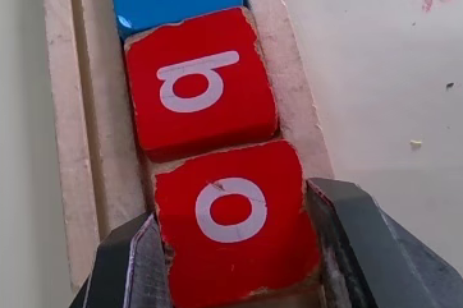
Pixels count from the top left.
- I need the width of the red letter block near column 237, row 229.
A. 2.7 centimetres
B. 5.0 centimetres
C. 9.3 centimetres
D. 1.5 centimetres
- A
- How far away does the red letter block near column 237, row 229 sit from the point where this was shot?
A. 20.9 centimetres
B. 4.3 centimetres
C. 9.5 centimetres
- C
